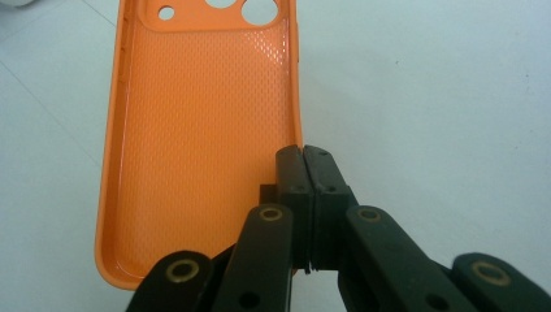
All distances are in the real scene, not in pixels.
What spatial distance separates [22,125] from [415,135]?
0.995 feet

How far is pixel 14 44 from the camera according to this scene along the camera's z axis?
25.8cm

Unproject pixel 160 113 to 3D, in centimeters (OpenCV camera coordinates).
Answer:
(-4.5, -1.7, 11.1)

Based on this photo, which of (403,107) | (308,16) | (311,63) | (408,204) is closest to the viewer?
(408,204)

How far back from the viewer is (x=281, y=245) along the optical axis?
2.35 inches

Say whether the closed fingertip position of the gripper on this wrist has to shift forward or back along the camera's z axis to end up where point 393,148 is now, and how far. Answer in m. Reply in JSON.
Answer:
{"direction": "forward", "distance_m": 0.087}

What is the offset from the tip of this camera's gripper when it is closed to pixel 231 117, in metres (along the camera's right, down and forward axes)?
(-0.026, -0.023, -0.002)

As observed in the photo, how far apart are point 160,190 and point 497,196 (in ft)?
0.670

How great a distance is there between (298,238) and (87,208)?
7.14 inches

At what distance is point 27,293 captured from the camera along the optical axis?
175 millimetres

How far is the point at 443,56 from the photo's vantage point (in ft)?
0.752

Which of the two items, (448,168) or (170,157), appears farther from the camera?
(448,168)

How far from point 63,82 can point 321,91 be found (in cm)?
21.8

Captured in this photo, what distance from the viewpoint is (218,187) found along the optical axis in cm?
10.2

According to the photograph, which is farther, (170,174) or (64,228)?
(64,228)

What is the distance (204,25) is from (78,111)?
165 millimetres

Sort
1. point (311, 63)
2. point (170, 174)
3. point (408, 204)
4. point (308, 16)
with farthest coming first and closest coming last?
point (308, 16), point (311, 63), point (408, 204), point (170, 174)

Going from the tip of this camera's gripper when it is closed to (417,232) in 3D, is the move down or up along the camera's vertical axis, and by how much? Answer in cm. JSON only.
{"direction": "down", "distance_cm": 3.9}

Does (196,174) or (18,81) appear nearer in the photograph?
(196,174)

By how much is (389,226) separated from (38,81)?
0.980ft

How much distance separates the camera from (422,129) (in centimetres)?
20.4

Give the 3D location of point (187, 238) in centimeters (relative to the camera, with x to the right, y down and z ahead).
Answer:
(-3.0, 2.9, 9.9)

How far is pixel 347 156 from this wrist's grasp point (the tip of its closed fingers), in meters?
0.097

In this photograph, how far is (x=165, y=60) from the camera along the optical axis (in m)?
0.119

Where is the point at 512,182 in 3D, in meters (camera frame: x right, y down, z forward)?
(0.158, 0.017, 0.186)

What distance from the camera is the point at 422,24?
24.4 centimetres

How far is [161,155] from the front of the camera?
0.345 ft
